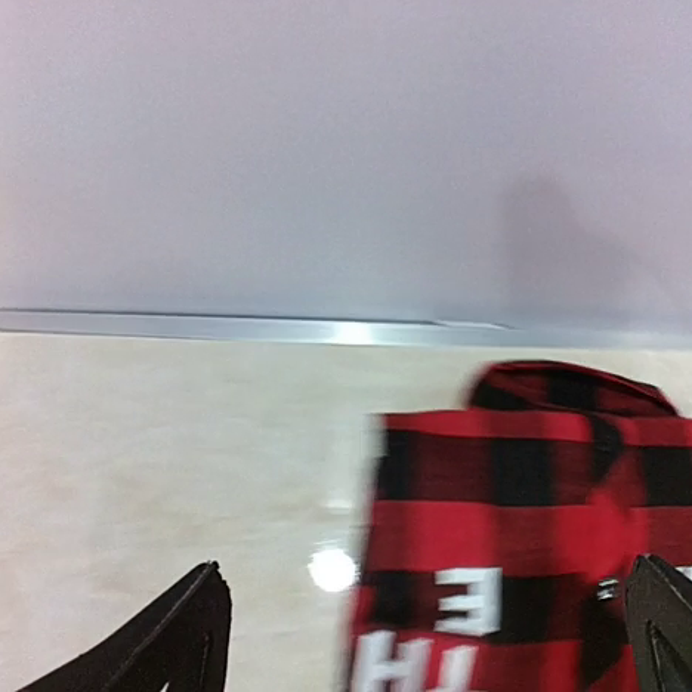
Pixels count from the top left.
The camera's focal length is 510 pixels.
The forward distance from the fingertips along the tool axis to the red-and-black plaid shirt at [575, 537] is 11.4 cm.
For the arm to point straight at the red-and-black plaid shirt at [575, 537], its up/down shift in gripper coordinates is 11.3 cm down.
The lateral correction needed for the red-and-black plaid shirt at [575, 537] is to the right.
